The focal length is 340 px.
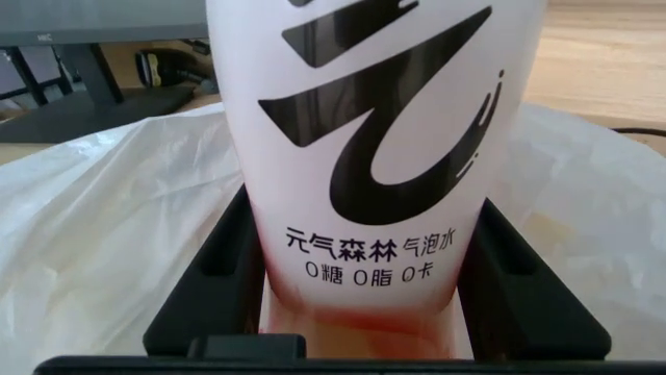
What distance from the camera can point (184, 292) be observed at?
74 mm

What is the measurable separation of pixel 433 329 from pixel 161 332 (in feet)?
0.225

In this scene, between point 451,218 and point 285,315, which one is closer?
point 451,218

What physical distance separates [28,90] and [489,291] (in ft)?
3.726

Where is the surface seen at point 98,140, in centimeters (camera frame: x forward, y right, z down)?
(17.6, -12.2, -2.6)

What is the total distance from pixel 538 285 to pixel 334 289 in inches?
1.79

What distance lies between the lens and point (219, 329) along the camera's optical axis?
0.218ft

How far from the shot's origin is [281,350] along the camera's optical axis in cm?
6.1

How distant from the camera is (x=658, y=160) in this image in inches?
5.83

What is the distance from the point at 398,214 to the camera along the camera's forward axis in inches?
2.57

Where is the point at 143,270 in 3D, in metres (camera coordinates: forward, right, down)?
(0.191, -0.106, 0.046)

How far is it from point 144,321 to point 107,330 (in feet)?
0.052

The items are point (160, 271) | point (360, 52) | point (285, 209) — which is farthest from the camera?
point (160, 271)

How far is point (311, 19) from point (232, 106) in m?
0.024

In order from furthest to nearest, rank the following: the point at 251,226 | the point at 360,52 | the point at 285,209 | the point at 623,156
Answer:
the point at 623,156
the point at 251,226
the point at 285,209
the point at 360,52

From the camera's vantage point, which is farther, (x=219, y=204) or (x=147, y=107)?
(x=147, y=107)

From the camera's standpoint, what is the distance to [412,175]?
0.061 m

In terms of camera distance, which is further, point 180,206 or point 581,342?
point 180,206

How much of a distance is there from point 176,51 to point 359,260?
2.055ft

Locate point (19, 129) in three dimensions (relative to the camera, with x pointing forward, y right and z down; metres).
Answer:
(0.476, -0.441, -0.086)

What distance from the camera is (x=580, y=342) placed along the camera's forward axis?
0.207ft

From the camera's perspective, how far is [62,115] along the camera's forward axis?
49.9cm

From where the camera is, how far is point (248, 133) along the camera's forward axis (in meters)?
0.064
